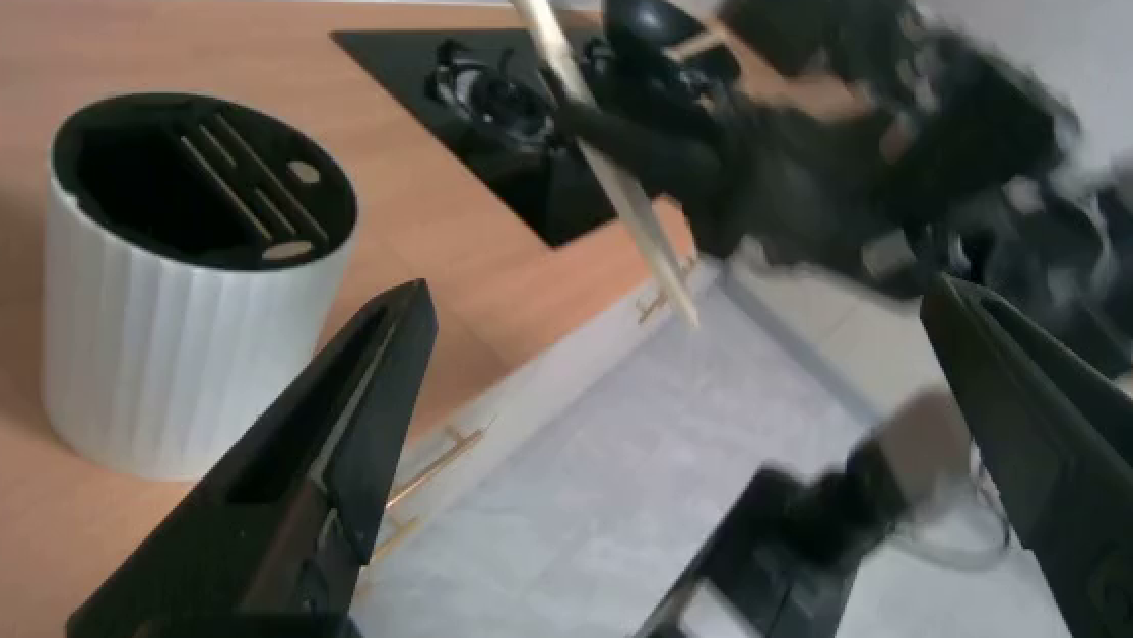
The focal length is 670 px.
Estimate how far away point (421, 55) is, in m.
0.945
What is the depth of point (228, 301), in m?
0.314
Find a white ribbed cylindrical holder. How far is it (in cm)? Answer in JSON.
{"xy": [169, 301], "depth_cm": 30.4}
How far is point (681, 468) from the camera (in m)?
1.848
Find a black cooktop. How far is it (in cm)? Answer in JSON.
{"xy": [494, 104], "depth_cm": 94.3}
